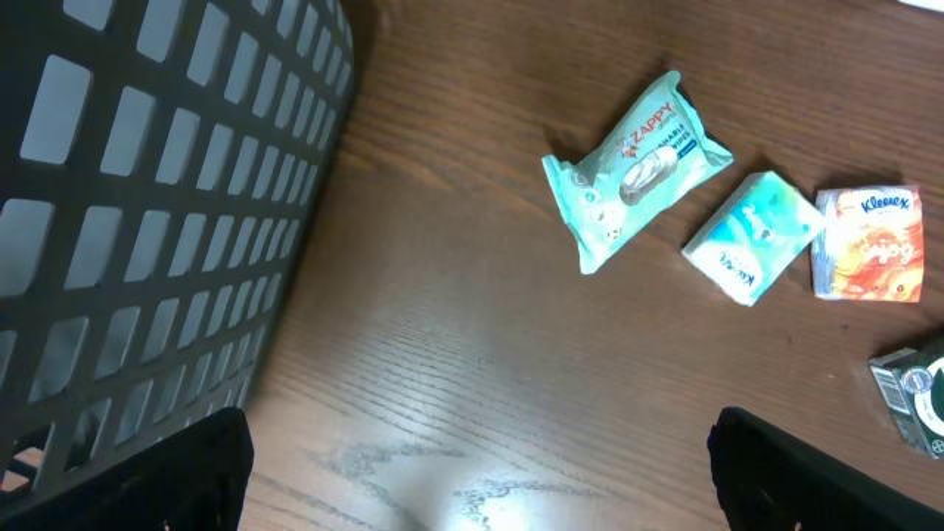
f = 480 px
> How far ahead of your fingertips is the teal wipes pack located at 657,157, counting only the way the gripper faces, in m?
0.225 m.
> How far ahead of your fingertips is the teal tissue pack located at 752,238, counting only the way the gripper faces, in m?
0.207 m.
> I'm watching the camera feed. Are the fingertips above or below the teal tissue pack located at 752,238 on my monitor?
Below.
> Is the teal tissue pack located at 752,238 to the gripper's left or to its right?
Right.
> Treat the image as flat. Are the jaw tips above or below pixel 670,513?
Above.
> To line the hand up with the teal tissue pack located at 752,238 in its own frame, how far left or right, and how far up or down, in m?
Right by 0.175 m; down by 0.044 m.
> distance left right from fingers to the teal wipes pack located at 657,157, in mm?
Right by 113 mm.
